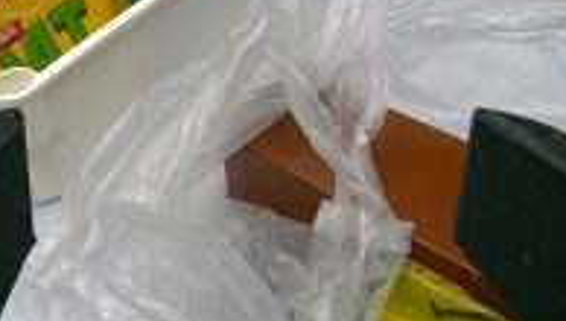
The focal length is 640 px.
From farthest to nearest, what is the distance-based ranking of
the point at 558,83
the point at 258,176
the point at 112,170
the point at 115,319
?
the point at 558,83 > the point at 258,176 > the point at 112,170 > the point at 115,319

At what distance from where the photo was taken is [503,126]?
0.097 m

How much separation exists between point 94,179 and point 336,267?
3.06 inches

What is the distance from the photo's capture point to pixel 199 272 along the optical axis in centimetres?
18.1

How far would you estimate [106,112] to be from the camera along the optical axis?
0.257m

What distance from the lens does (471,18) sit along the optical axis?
260 mm

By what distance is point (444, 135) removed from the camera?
22.5 centimetres

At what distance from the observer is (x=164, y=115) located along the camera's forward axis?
0.203 metres

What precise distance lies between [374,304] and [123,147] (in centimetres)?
9.1

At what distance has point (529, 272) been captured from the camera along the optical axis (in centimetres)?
9.3

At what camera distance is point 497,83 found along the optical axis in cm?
28.9

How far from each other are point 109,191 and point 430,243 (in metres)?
0.096

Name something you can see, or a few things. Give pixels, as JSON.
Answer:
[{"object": "clear bag", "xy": [506, 68]}]

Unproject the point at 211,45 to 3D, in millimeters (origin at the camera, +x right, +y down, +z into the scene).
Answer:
(-36, -57, 309)

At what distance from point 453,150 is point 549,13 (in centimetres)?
7.9

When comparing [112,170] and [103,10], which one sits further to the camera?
[103,10]

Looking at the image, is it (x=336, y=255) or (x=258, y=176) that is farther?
(x=258, y=176)

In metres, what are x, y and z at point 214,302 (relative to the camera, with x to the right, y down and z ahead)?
(-0.020, 0.040, 0.180)
